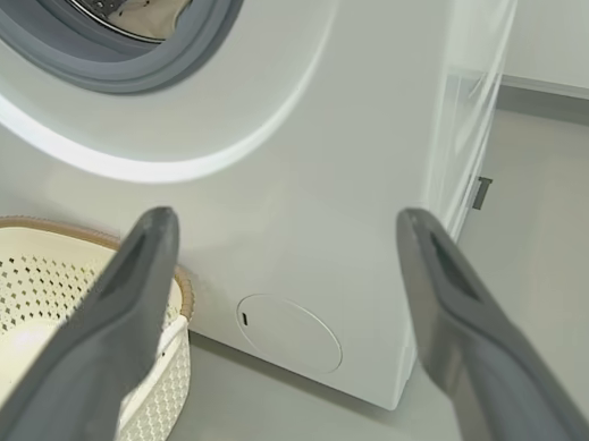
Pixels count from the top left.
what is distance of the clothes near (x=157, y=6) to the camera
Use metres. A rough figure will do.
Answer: about 0.55m
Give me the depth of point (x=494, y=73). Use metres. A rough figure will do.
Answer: about 0.64m
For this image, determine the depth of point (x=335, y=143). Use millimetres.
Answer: about 387mm
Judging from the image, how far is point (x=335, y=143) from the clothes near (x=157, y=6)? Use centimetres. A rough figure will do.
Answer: about 28cm
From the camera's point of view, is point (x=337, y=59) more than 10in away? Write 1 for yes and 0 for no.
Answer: 1
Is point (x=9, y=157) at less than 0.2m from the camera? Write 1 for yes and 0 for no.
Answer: 0
